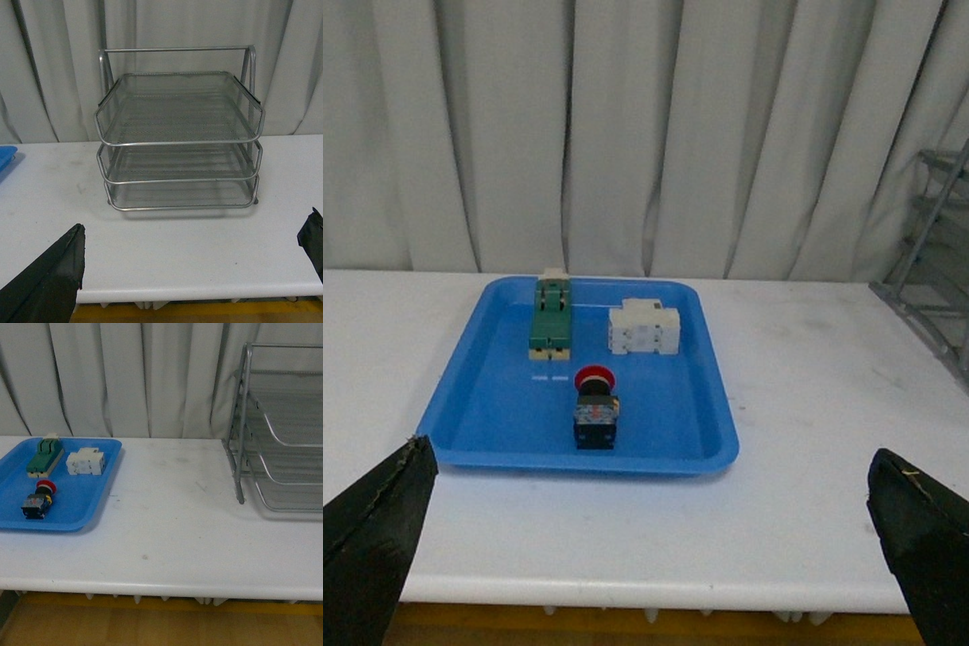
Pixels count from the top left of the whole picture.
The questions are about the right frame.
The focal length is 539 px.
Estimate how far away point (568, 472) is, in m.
0.452
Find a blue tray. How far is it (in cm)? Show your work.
Position in the image: (476, 400)
Edges: (445, 371), (722, 381)
Apparent span = √((722 - 445)² + (381 - 371)²) = 277 px
Real span ≈ 27.0 cm
Distance = focal length × real span / apparent span = 539 × 27.0 / 277 = 52.5 cm
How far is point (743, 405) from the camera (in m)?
0.532
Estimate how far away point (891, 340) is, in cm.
63.9
